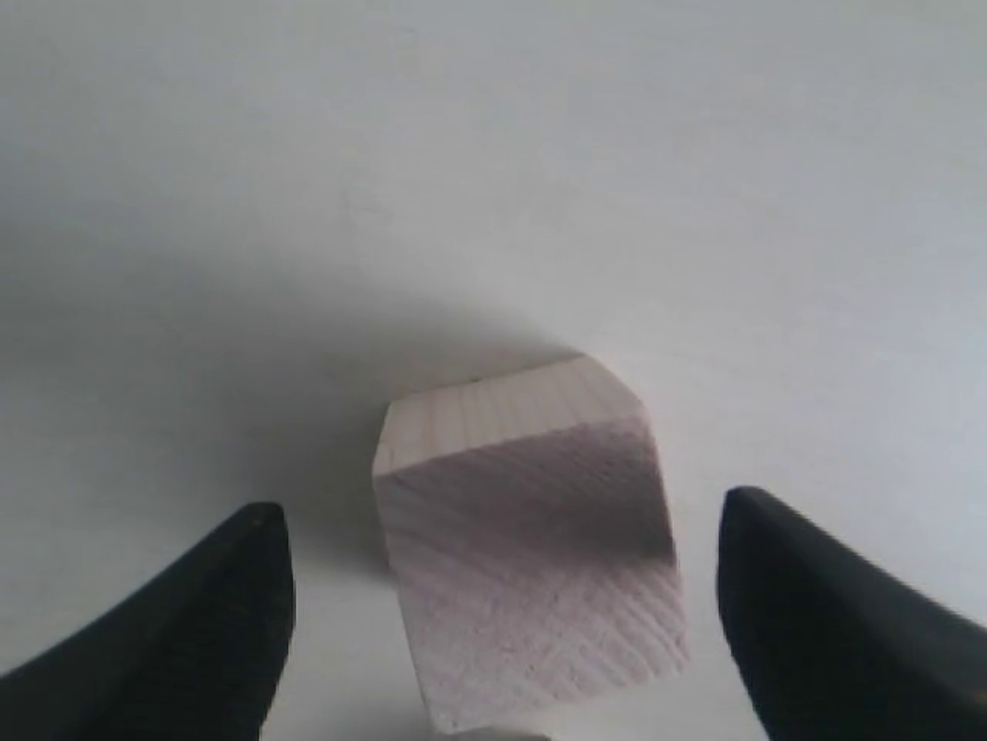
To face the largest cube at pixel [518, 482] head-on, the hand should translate 0.1 inches right and 0.4 inches up.
